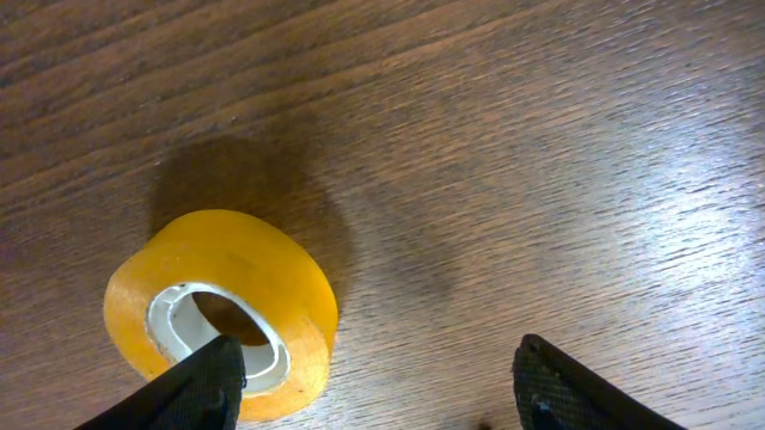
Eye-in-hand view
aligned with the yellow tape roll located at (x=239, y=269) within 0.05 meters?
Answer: yes
